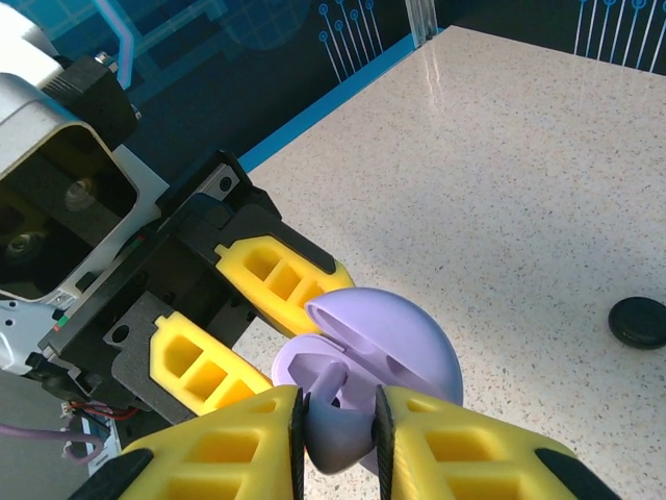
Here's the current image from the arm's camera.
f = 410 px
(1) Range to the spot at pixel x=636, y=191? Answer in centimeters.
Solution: Roughly 45.0 cm.
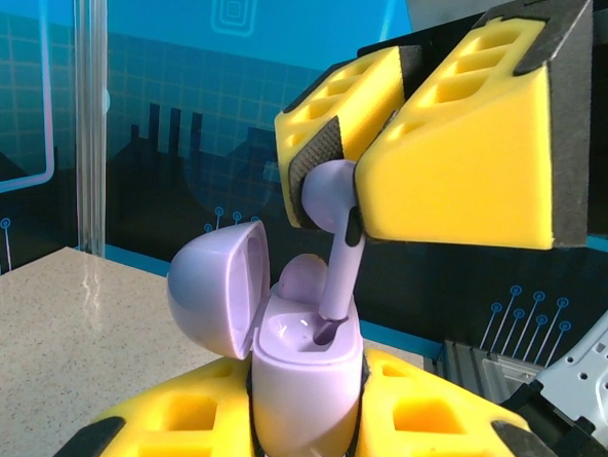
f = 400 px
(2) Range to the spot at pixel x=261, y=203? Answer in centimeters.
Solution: Roughly 72.7 cm.
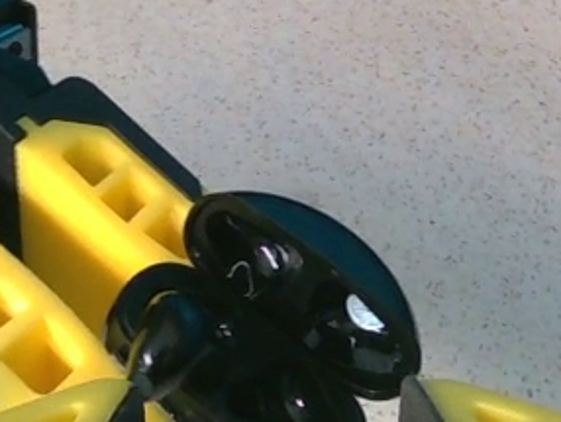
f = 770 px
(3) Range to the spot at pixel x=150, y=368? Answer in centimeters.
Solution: Roughly 11.6 cm.
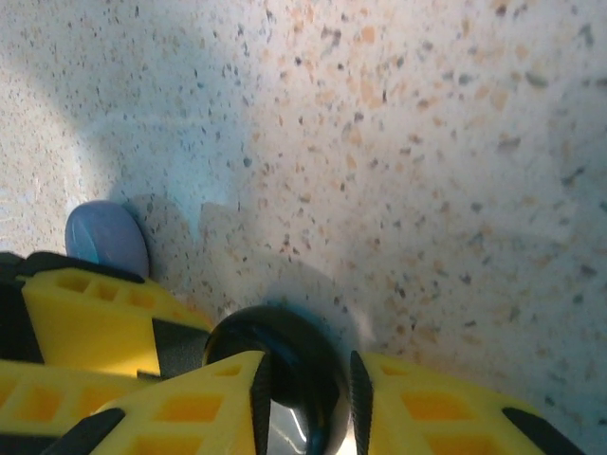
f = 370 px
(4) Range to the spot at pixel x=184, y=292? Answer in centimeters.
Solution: Roughly 15.0 cm.
